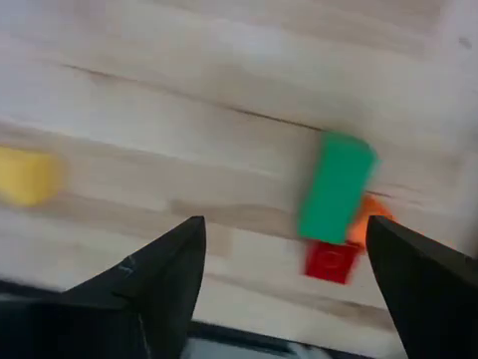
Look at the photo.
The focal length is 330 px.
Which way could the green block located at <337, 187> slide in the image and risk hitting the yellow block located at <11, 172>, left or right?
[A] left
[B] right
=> A
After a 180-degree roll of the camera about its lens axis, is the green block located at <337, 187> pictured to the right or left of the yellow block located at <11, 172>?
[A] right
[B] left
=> B
